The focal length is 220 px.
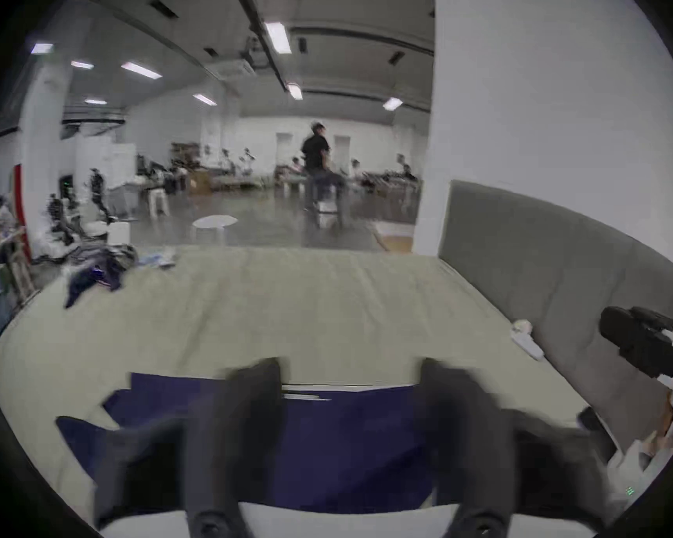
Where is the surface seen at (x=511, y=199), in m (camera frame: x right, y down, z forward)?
(0.555, -0.223, 0.542)

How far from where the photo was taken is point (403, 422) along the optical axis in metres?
0.298

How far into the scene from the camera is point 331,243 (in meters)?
2.565

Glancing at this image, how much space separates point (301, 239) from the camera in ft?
8.760

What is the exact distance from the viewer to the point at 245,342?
1.456 feet

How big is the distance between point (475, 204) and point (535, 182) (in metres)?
0.264

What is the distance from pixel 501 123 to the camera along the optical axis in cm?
58.6

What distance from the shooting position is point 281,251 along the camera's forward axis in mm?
921

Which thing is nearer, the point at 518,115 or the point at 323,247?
the point at 518,115

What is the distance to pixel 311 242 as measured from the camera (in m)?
2.574

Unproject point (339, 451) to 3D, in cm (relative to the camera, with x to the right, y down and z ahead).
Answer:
(0.0, 26.7, 25.4)

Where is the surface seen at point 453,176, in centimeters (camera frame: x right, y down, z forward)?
(59.9, -48.0, 98.2)

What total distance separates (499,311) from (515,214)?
0.325m

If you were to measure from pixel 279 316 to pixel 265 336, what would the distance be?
0.074 meters

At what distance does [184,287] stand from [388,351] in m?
0.627

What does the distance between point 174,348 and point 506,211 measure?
99.4cm

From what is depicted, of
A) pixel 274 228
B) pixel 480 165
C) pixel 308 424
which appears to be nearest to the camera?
pixel 308 424

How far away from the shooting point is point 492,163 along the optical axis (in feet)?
2.236

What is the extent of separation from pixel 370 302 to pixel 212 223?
49.85 inches

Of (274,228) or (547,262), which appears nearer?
(547,262)

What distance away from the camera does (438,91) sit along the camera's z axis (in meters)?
1.012

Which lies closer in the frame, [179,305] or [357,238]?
[179,305]

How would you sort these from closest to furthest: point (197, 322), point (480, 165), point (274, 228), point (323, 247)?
point (197, 322)
point (480, 165)
point (323, 247)
point (274, 228)
